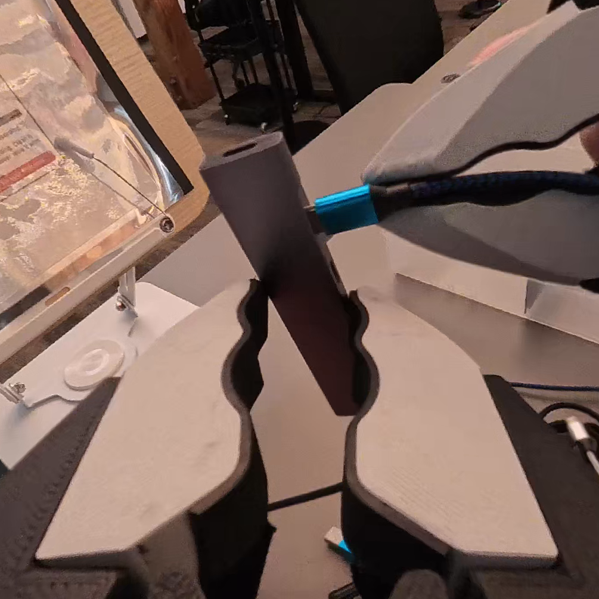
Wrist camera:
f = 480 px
- Tell me how far into the scene point 416,388 sits, measured from the camera.
- 8.9 centimeters
- Which is nearer to the camera, would you say: the dark grey hub at 282,245 or point 435,512?
- Point 435,512
- What's nearer the camera in this picture, point 188,397 or point 181,540?
- Point 181,540
- which is nearer, point 450,21 or point 506,135
- Point 506,135
- Let me know the depth of point 61,286.
- 35.0 centimeters
- Measure how far point 435,512 and the dark grey hub at 282,245 are from each other.
- 8.0 centimeters
